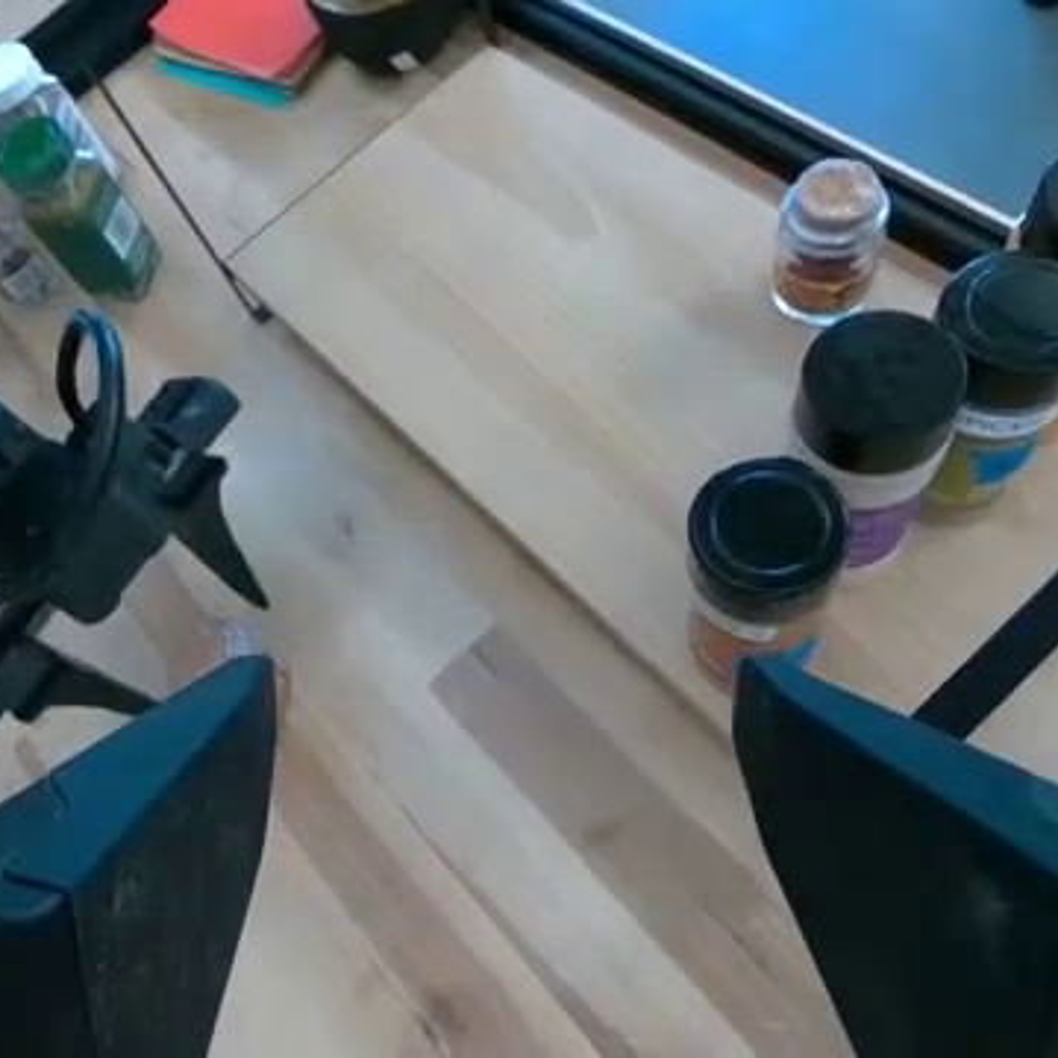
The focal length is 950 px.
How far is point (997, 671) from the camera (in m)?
0.20
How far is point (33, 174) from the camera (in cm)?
50.0
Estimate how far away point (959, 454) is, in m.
0.31
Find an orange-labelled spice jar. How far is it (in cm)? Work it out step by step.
Location: (765, 509)
Opposite edges: (692, 573), (839, 569)
Size in pixels = √((839 - 692)² + (573 - 569)²) = 147 px
True size ≈ 3.9 cm
Depth = focal length · true size / size in pixels = 950 · 3.9 / 147 = 25.2 cm
